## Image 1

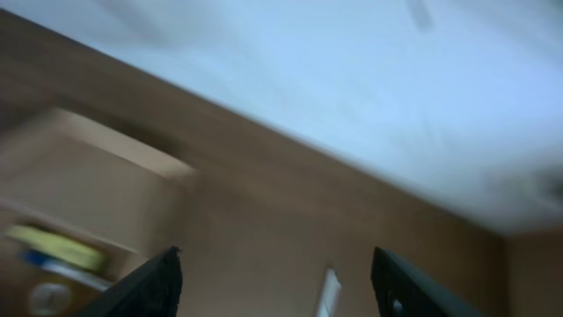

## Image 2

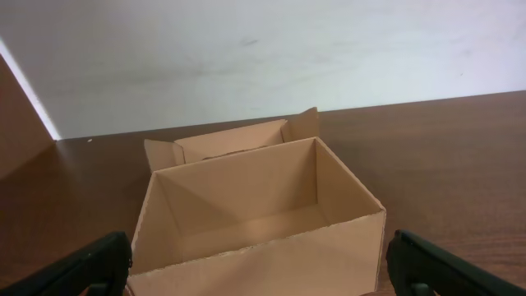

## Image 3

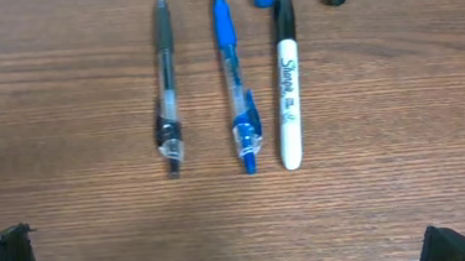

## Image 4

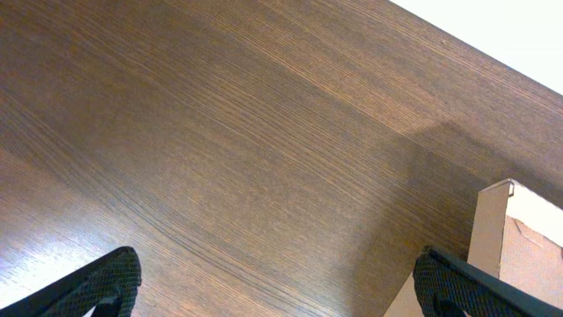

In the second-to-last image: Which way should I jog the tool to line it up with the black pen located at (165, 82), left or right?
left
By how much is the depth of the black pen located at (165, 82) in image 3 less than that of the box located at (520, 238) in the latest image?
70 mm
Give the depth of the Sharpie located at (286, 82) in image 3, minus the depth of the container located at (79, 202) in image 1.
-113 mm
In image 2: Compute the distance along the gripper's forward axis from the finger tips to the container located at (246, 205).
around 199 mm
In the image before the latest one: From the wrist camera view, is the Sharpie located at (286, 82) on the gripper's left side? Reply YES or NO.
NO
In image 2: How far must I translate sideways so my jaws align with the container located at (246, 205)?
left 22 mm
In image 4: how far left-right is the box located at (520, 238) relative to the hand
right 267 mm
